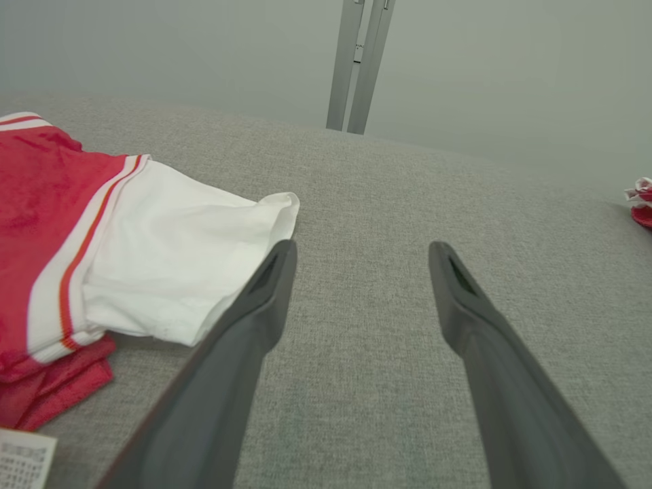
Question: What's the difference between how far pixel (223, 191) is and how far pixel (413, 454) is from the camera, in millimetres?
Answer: Approximately 97 mm

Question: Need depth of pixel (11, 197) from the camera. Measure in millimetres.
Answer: Approximately 184 mm

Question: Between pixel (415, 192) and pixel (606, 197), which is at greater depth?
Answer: Pixel (606, 197)

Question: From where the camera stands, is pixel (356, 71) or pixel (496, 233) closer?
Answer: Pixel (496, 233)

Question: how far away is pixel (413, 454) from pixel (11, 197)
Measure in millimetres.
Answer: Approximately 240 mm

